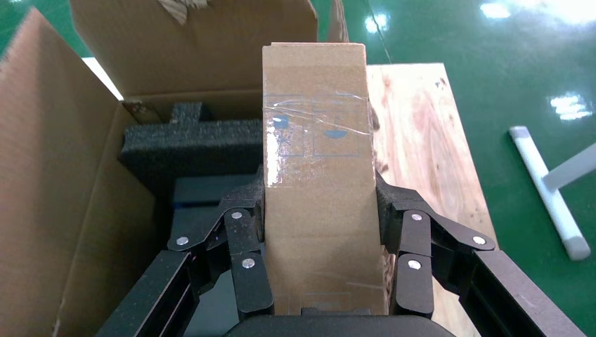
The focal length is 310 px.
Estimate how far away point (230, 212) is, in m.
0.120
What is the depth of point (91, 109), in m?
0.372
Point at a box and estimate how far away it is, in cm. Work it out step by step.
Position in the image: (323, 262)
Edge pixels: (265, 181), (374, 177)
Span in pixels = √((374 - 265)² + (181 - 177)²) = 109 px
True span ≈ 5.1 cm
Depth = focal length · true span / span in pixels = 310 · 5.1 / 109 = 14.5 cm
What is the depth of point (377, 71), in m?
1.201
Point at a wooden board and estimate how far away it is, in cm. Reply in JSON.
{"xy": [425, 164], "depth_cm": 104.9}
